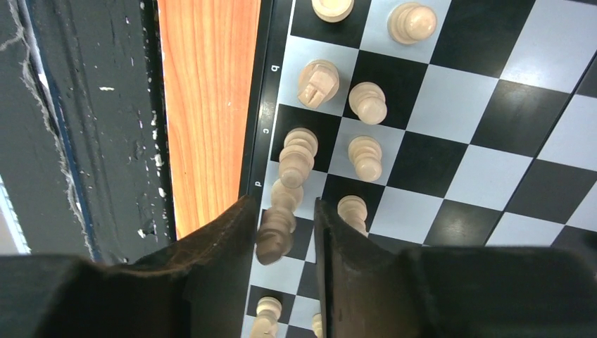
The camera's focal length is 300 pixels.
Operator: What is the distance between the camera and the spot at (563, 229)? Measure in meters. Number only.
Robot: 0.159
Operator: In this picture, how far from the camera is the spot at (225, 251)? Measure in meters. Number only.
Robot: 0.093
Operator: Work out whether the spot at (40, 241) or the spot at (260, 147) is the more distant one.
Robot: spot at (40, 241)
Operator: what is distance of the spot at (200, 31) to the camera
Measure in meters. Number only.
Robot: 0.155
